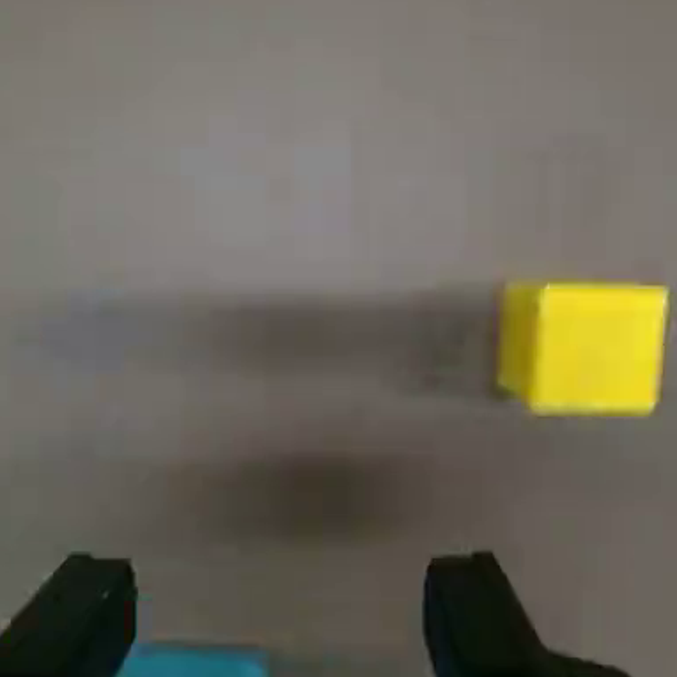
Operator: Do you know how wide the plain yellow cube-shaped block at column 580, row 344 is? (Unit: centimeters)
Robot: Around 6.5 cm.
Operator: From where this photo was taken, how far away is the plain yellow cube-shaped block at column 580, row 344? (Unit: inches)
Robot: Around 10.4 in.
